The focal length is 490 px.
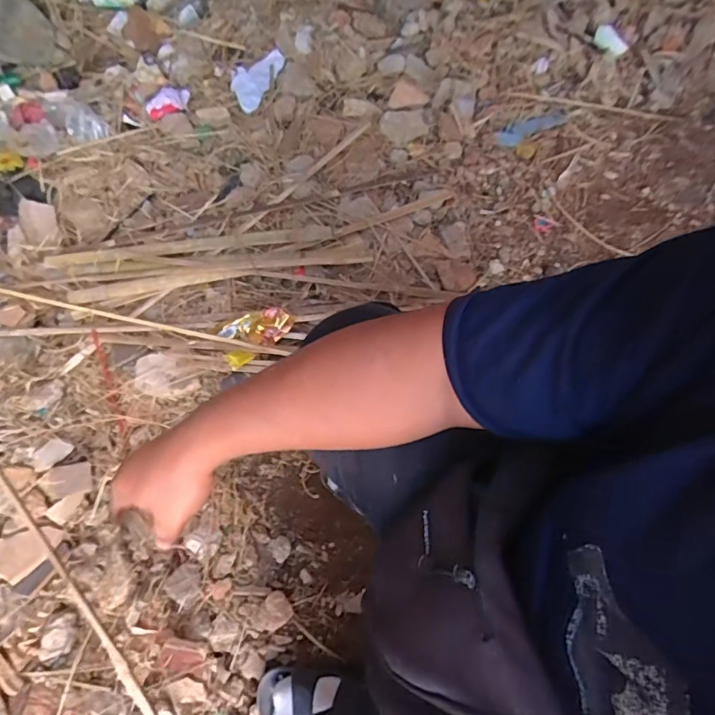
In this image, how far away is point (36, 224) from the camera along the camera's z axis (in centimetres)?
101.4

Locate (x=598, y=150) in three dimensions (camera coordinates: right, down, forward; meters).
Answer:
(0.543, -0.467, 1.106)

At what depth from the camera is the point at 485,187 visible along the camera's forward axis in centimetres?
105.9

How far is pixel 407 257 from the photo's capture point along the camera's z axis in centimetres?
97.5

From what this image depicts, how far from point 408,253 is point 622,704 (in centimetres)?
82.1

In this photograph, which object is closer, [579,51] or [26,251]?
[26,251]

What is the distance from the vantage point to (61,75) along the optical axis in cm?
121.4

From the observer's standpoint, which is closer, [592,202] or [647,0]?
[592,202]

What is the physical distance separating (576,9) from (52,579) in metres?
1.635

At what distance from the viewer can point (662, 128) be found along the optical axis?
44.59 inches

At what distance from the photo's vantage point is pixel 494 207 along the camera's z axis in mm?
1042

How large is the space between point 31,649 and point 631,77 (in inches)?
63.90

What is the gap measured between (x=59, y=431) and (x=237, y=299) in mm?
375

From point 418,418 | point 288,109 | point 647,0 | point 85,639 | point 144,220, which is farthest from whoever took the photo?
point 647,0

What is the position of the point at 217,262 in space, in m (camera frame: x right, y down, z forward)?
(-0.272, -0.185, 0.958)

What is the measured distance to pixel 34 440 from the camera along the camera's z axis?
2.660 ft

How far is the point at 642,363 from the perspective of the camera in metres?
0.255

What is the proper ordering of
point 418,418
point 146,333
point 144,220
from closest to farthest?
point 418,418, point 146,333, point 144,220

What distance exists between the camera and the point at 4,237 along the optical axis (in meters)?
1.014

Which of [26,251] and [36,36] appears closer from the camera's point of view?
[26,251]

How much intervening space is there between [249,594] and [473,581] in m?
0.555

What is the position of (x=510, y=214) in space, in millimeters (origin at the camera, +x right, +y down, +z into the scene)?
(323, -301, 1036)

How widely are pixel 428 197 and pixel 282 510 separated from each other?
0.666 m
